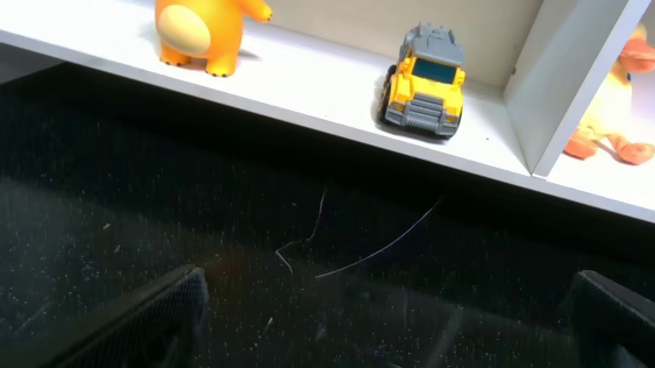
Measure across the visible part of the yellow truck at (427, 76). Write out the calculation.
True size: about 7.9 cm
Edges: (415, 129), (440, 28)
Size in the image = sqrt((440 - 415)^2 + (129 - 28)^2) = 104 px
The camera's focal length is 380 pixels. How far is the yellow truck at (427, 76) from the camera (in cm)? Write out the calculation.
Depth = focal length * true size / size in the image = 380 * 7.9 / 104 = 28.9 cm
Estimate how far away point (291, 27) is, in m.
0.455
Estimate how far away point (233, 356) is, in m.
0.225
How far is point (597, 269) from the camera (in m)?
0.365
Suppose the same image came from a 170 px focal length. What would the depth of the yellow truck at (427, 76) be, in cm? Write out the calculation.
Depth = focal length * true size / size in the image = 170 * 7.9 / 104 = 12.9 cm
